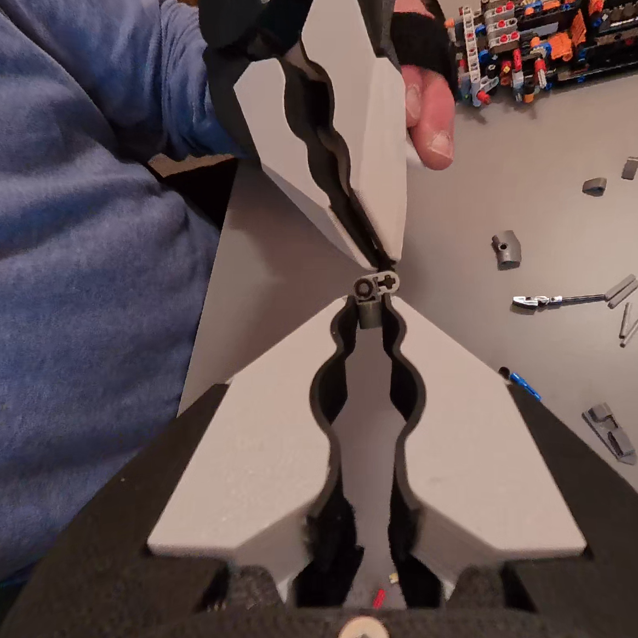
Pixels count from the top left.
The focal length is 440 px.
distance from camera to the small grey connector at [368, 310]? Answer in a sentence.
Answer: From the lens, the small grey connector at [368, 310] is about 14.0 centimeters away.
